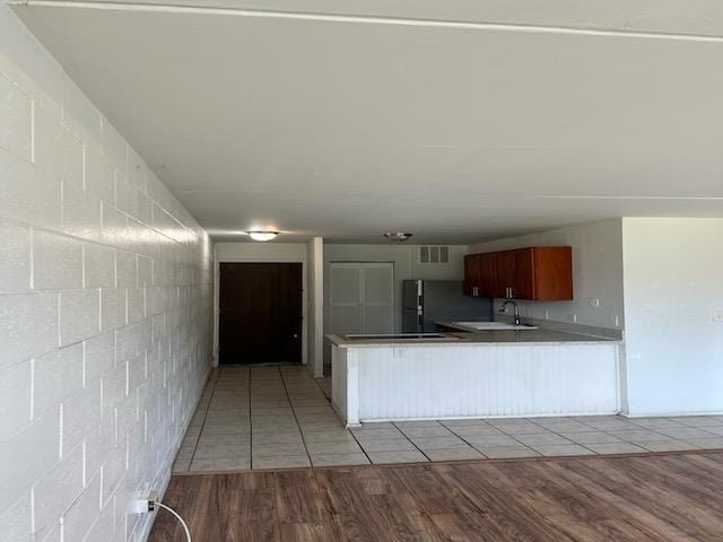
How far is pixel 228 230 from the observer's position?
7.09m

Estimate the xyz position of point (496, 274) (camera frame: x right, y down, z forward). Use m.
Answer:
(1.86, 0.05, 7.72)

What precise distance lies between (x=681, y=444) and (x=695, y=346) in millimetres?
1400

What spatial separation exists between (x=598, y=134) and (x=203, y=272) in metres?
5.58

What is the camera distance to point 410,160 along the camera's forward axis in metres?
3.09

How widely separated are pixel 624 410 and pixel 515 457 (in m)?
2.04

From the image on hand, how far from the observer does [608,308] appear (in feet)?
19.3

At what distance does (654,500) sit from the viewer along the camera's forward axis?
358cm

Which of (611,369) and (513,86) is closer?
(513,86)

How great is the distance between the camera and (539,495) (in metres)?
3.66

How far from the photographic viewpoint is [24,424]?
4.61ft

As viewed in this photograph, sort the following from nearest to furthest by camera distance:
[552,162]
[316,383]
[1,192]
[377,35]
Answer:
[1,192]
[377,35]
[552,162]
[316,383]

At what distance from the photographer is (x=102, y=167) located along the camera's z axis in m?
2.18

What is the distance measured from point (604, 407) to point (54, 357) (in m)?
5.63

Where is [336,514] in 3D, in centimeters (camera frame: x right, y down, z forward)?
(-15, 147, 338)

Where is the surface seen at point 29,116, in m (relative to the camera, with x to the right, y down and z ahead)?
(-0.86, -0.40, 1.46)

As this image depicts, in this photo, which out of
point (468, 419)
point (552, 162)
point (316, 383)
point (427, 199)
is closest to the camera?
point (552, 162)

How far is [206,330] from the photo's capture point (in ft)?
25.4

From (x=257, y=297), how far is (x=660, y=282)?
6.07 meters

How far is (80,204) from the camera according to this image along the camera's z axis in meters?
1.89

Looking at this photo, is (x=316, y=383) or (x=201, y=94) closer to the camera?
(x=201, y=94)

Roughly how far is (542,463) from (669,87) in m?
3.17

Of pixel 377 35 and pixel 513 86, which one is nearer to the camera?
pixel 377 35
